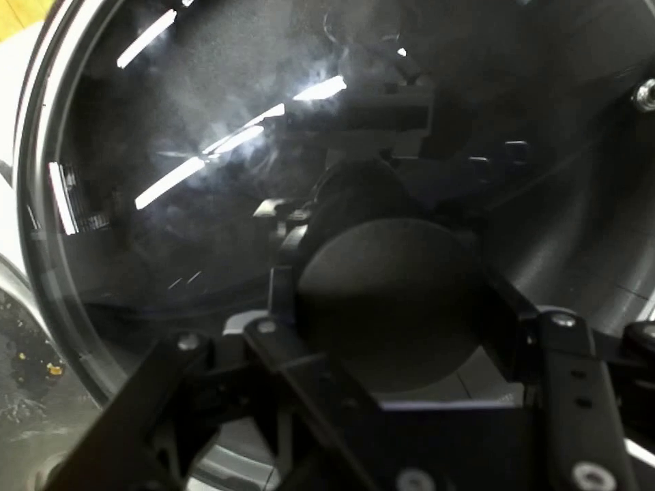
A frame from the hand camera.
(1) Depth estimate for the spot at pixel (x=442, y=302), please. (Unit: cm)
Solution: 16 centimetres
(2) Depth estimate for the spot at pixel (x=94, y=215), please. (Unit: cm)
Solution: 22 centimetres
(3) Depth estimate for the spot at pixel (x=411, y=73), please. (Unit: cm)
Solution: 22 centimetres
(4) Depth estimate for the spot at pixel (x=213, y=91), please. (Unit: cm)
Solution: 22 centimetres
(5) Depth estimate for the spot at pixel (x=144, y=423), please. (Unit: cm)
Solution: 9 centimetres
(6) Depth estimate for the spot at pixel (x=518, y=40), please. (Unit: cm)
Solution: 22 centimetres
